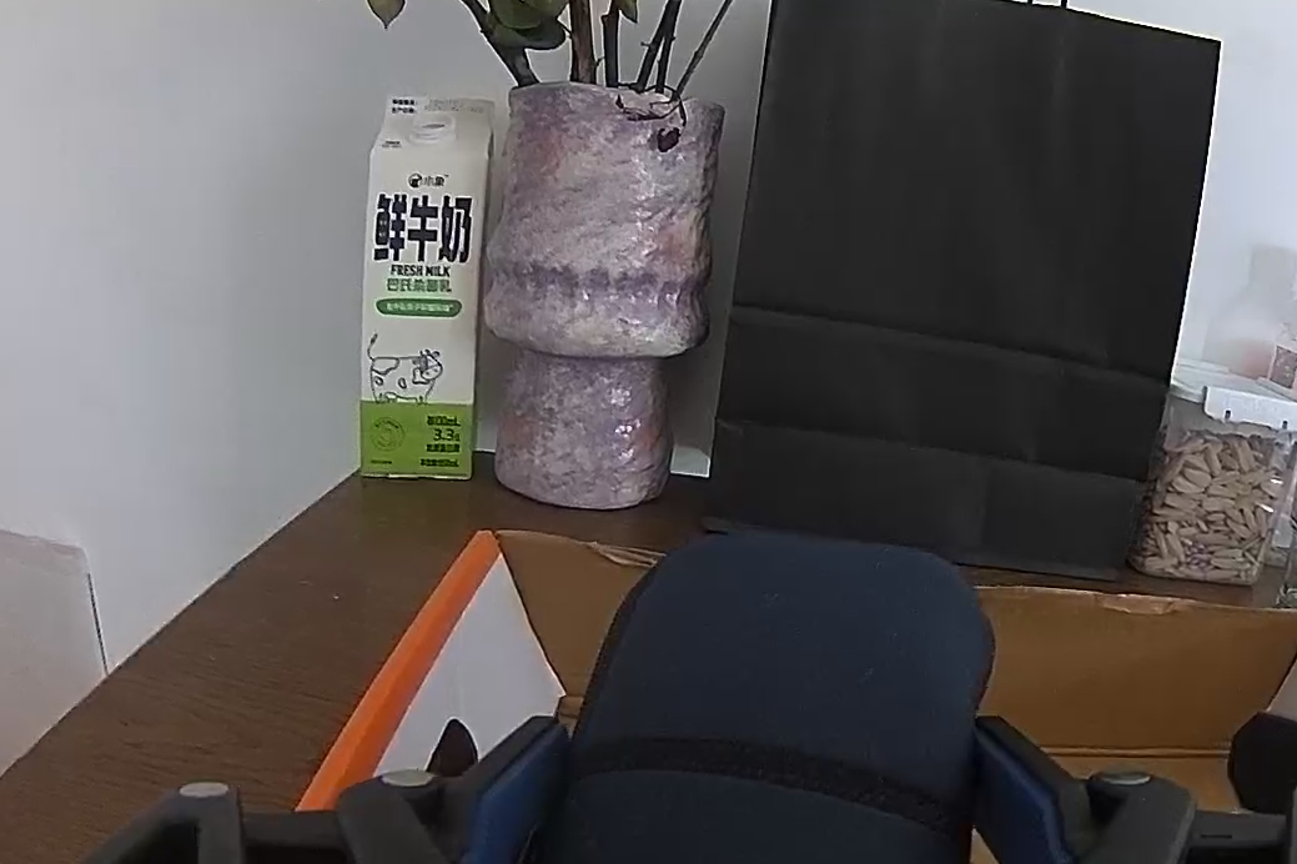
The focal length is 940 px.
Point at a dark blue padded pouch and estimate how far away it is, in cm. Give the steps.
Pixel: (779, 706)
Opposite edges: (564, 755), (975, 786)
Span in the image = √((975 − 564)² + (786 − 755)²) = 412 px
Actual span ≈ 6.0 cm
Distance = focal length × actual span / span in the image = 940 × 6.0 / 412 = 13.7 cm
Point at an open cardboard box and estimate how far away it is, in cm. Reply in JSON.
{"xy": [1141, 668], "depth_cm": 33.7}
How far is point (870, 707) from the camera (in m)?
0.132
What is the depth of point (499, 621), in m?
0.295
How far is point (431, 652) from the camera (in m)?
0.239
